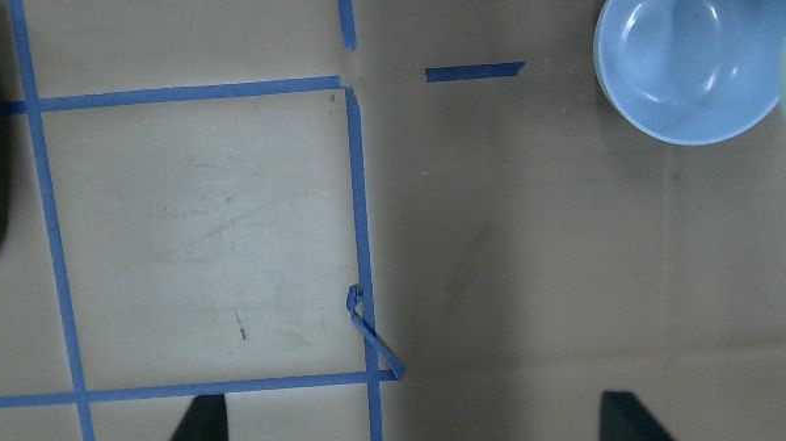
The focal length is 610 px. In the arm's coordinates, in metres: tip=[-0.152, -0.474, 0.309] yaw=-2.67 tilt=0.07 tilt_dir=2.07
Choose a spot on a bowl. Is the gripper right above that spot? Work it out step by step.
Bowl: at (690, 28)
Going straight down, the gripper lands at: (385, 184)
Offset right in the picture ≈ 0.224 m
Offset up in the picture ≈ 0.115 m
Picture right, in the arm's axes = (cos(yaw), sin(yaw)) = (cos(-2.67), sin(-2.67)) = (-0.891, -0.454)
Picture up, in the arm's axes = (-sin(yaw), cos(yaw)) = (0.454, -0.891)
Move = offset right × picture right + offset up × picture up = 0.224 × (-0.891, -0.454) + 0.115 × (0.454, -0.891) = (-0.147, -0.204) m
Goal = tip + move = (-0.152, -0.474) + (-0.147, -0.204) = (-0.299, -0.678) m
Distance to move = √((-0.147)² + (-0.204)²) = 0.251 m
Lined up (within 0.02 m)? 0.251 ≥ 0.02, so no
